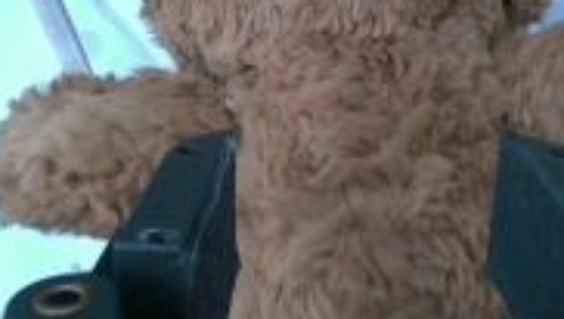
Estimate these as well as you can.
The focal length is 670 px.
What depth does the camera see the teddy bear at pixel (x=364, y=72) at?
167 millimeters
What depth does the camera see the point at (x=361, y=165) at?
158 millimeters
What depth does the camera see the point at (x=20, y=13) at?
391 millimeters
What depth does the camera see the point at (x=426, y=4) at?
170 millimeters
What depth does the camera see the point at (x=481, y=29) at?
175 millimeters
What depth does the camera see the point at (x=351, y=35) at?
169 millimeters
